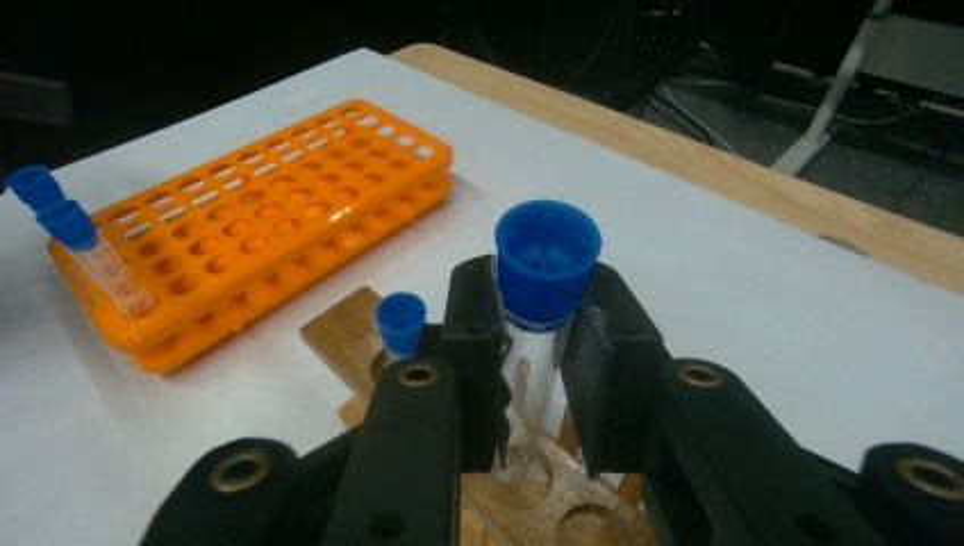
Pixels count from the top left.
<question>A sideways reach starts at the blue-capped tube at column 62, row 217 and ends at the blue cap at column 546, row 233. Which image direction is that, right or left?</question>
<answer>right</answer>
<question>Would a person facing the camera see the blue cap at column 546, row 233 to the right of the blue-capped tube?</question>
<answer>no</answer>
